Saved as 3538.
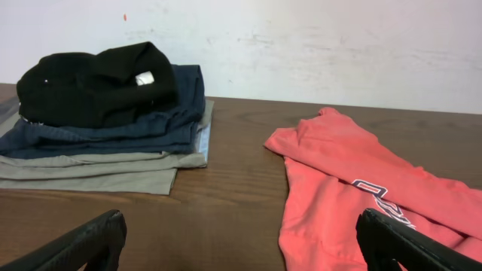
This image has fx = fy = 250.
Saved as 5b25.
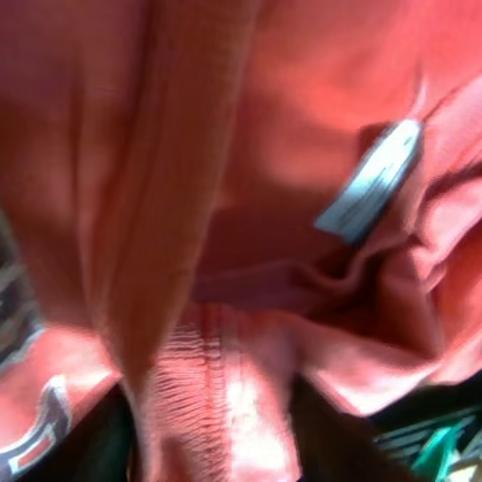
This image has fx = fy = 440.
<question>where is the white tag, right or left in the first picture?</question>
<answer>left</answer>
